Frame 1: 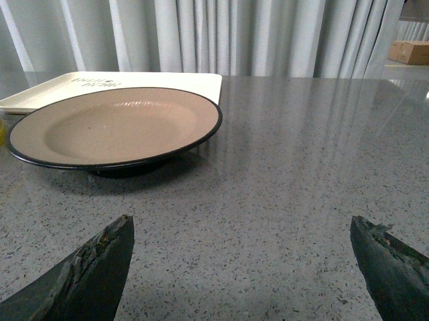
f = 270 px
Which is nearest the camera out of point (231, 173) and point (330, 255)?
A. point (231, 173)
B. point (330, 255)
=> B
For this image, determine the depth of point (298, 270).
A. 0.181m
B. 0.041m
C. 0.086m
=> A
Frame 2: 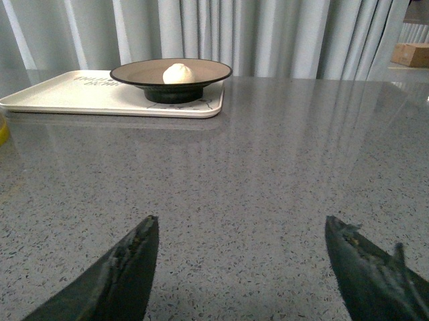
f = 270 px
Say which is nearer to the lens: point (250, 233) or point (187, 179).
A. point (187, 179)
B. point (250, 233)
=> B
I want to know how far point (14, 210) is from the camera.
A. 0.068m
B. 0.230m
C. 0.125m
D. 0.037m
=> B
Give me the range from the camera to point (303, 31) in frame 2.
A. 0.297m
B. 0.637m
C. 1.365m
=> B
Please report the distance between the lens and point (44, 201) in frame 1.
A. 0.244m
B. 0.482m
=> A
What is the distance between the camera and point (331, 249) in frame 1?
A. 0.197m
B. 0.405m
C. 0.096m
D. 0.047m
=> A
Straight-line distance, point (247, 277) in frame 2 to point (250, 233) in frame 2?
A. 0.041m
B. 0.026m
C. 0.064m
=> A
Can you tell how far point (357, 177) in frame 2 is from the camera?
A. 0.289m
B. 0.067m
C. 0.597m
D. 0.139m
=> A
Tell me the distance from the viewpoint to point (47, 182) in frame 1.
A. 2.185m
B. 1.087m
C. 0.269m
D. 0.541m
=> C
